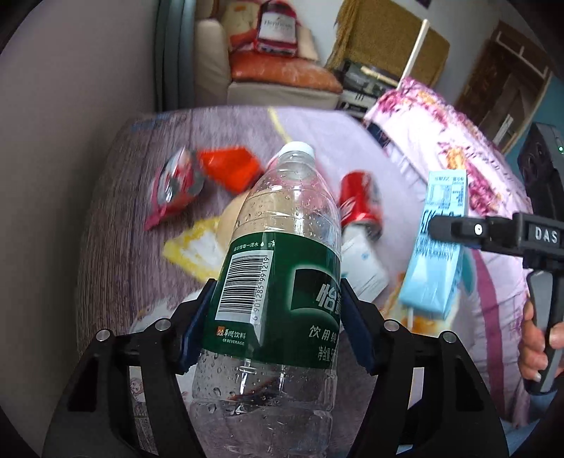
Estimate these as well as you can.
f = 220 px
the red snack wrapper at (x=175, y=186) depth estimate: 20.6 cm
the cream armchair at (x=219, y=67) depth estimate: 77.1 cm
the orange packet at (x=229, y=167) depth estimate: 25.1 cm
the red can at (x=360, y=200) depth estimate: 25.6 cm
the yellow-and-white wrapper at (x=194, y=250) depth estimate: 22.6 cm
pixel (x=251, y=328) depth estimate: 7.5 cm
